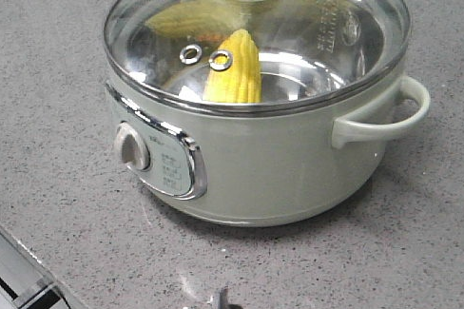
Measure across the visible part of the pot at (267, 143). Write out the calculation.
Physical span ≈ 22.7 cm
Opposite edges: (113, 113), (427, 113)
Span in the image = 427 − 113 = 314 px
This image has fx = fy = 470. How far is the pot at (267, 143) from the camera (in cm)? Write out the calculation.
Distance = focal length × physical span ÷ span in the image = 470 × 22.7 ÷ 314 = 34.0 cm
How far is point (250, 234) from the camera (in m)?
0.411
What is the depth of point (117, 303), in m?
0.376
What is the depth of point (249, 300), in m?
0.368
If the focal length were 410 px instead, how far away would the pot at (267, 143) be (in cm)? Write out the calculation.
Distance = focal length × physical span ÷ span in the image = 410 × 22.7 ÷ 314 = 29.6 cm
